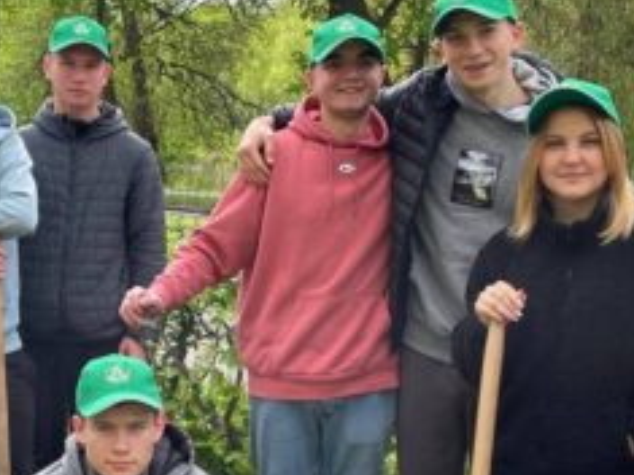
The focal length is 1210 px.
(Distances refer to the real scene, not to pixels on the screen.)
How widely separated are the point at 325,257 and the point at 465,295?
0.44 meters

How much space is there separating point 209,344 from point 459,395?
2501mm

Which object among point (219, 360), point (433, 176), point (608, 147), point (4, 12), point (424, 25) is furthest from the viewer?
point (4, 12)

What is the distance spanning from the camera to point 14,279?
157 inches

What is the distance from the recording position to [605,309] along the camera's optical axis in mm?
2949

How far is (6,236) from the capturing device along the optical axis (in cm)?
379

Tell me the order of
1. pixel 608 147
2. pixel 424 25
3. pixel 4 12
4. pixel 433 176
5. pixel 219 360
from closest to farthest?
pixel 608 147, pixel 433 176, pixel 219 360, pixel 424 25, pixel 4 12

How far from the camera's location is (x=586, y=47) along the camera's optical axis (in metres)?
22.1

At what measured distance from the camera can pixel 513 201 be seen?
345 centimetres

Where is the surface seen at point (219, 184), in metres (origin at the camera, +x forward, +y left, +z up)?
(31.96, 2.56, 1.37)

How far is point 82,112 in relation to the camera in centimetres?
411

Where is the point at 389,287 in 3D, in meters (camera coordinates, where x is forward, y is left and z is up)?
(3.61, -0.21, -0.15)

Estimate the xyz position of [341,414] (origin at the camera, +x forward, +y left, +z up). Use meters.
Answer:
(3.65, -0.07, -0.53)

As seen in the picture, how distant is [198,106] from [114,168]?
2125 centimetres

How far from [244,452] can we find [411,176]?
273 cm

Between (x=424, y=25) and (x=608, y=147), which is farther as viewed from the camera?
(x=424, y=25)

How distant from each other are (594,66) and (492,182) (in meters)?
19.3

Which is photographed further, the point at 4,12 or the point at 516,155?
the point at 4,12

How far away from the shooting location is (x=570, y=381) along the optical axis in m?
2.98

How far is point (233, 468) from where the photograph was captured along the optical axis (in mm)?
5908

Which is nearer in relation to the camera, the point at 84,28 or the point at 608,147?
the point at 608,147

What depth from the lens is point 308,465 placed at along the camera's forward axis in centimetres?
371

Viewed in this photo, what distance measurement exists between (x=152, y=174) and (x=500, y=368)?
5.49 feet
